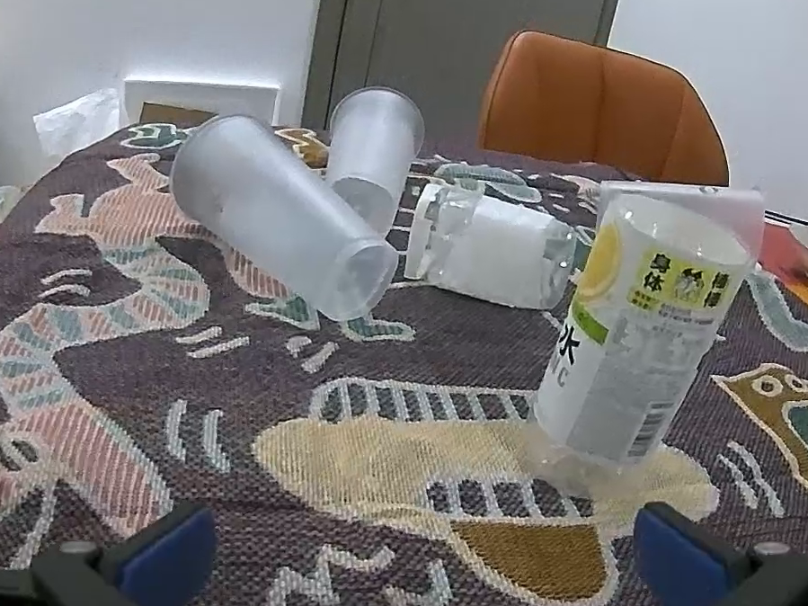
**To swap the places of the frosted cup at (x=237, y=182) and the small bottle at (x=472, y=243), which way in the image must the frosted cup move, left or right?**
right

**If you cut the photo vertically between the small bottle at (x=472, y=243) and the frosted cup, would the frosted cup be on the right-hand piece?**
no

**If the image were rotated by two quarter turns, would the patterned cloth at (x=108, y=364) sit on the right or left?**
right

